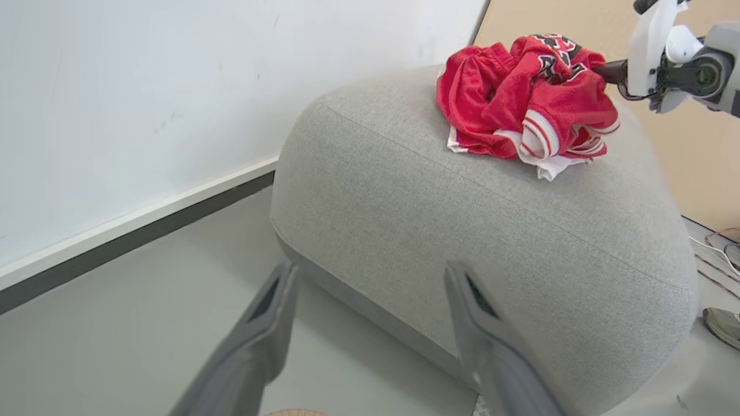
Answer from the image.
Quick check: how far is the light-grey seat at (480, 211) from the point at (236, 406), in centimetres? Approximately 37.9 centimetres
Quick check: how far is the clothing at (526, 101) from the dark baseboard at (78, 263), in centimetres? Approximately 66.1 centimetres
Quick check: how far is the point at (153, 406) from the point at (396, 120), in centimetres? Approximately 47.5 centimetres
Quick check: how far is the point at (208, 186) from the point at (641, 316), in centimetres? Approximately 70.0 centimetres
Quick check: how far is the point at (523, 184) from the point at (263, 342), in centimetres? Approximately 39.9 centimetres
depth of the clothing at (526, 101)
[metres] Approximately 0.421 metres
